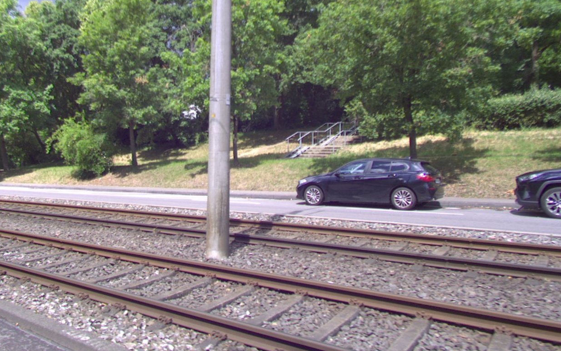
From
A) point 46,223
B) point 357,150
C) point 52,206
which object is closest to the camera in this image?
point 46,223

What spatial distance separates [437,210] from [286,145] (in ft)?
62.0

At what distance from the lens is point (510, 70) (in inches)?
1031

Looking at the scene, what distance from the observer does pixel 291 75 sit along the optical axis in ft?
99.6

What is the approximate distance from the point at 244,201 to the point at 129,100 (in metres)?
16.3

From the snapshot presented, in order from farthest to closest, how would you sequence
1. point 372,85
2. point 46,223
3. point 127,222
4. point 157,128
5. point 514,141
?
1. point 157,128
2. point 514,141
3. point 372,85
4. point 46,223
5. point 127,222

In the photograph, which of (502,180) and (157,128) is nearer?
(502,180)

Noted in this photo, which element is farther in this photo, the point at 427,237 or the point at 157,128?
the point at 157,128

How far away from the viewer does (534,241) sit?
7.96m

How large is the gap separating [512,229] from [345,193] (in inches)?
199

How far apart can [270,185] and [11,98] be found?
22446 mm

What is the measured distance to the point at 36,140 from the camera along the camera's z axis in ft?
171

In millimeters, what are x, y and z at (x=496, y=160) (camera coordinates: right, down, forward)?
(7561, -553, 17609)

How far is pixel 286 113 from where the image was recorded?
39.1m

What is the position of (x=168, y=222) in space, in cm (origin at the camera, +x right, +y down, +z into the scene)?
(-276, 112, 1092)

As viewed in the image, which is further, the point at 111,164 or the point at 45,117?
the point at 45,117

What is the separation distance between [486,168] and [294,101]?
24061mm

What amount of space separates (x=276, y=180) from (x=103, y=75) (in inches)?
440

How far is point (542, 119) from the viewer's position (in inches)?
888

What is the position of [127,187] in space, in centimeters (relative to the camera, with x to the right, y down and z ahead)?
(-811, 66, 2328)

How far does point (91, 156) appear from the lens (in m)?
26.0

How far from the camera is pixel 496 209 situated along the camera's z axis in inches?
518

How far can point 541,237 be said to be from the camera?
8.05 metres
